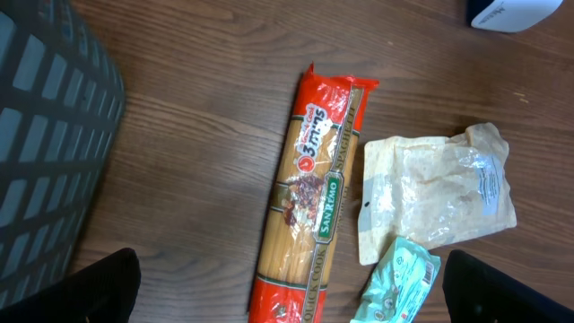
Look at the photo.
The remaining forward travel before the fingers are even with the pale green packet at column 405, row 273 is 0.18 meters.
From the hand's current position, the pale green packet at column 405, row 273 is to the right.
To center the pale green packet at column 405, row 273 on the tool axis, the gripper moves 0.14 meters to the right and 0.20 meters down.
